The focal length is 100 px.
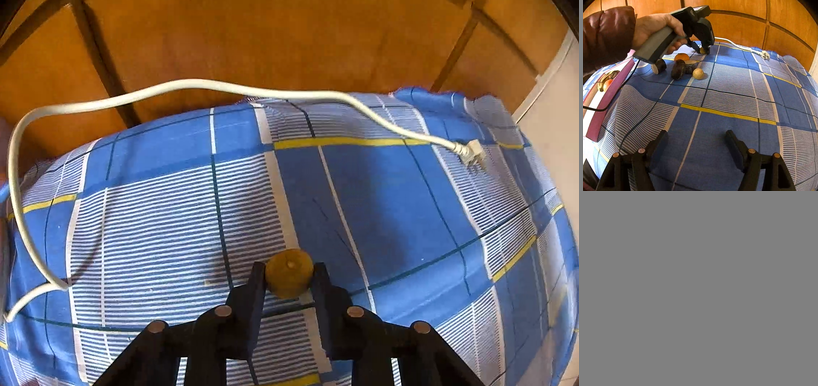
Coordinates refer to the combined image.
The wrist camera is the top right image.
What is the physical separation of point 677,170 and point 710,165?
3.7 centimetres

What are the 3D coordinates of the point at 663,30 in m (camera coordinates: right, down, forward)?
(-0.058, -0.109, 0.124)

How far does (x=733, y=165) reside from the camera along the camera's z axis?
0.082 m

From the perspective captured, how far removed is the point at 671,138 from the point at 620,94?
0.135 metres

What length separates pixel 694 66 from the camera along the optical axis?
20.4 cm

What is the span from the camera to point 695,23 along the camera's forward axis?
0.469 ft

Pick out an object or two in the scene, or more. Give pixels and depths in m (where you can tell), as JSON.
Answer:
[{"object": "spotted banana", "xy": [608, 78]}, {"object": "dark red padded sleeve", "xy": [603, 36]}, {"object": "pale tan ball-shaped fruit", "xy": [698, 74], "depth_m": 0.185}]

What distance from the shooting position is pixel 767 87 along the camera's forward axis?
17.6 centimetres

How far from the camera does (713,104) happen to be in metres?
0.147

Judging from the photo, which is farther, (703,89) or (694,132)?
(703,89)

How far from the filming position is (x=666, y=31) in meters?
0.128

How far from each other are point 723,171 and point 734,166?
0.046ft

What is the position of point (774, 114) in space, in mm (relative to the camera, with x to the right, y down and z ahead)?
(127, 28, 129)

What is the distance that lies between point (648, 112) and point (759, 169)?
0.524 ft

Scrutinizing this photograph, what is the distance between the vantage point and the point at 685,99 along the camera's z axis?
0.515 ft

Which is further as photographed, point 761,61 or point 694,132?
point 761,61

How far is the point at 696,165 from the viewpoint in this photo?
8.5 cm

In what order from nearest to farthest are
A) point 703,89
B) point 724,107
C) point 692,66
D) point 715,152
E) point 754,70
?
point 715,152
point 724,107
point 703,89
point 692,66
point 754,70
